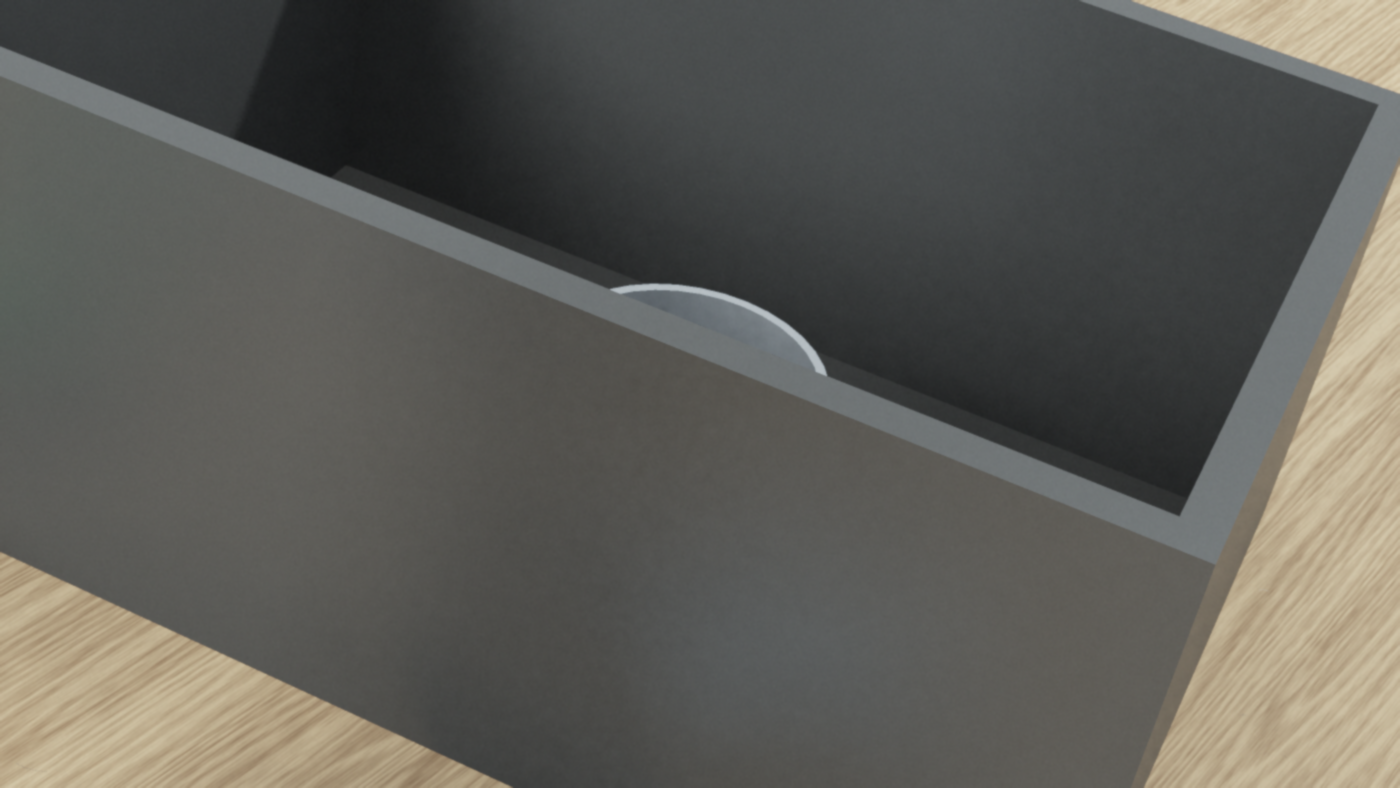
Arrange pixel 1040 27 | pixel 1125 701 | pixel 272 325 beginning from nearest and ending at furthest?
pixel 1125 701 < pixel 272 325 < pixel 1040 27

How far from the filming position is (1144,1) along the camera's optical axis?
1.17 meters

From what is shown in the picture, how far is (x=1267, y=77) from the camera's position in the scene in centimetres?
76.5

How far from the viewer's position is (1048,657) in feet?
1.96

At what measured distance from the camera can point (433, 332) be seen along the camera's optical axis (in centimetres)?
62.7

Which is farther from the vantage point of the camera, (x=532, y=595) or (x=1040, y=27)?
(x=1040, y=27)

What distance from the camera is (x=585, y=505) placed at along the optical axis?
63.6 cm

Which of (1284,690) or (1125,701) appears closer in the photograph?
(1125,701)

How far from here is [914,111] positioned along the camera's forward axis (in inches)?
32.45

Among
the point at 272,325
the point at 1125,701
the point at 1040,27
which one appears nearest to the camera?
the point at 1125,701

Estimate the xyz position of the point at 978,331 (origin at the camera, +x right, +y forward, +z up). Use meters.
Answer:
(0.098, 0.859, 0.022)

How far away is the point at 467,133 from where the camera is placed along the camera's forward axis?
909 millimetres

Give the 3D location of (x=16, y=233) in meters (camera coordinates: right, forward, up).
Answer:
(-0.188, 0.673, 0.044)

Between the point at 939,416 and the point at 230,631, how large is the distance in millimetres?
278

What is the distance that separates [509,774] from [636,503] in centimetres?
11.6

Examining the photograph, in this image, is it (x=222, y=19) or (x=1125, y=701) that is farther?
(x=222, y=19)

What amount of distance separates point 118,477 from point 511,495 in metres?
0.13

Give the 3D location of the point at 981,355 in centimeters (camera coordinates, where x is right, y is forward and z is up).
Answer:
(9.9, 86.3, 1.4)

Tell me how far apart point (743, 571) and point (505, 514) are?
0.07 m

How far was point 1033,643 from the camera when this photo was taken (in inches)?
23.49

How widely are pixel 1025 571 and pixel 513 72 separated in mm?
369

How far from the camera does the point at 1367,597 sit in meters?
0.83

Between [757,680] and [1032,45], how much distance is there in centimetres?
25.9
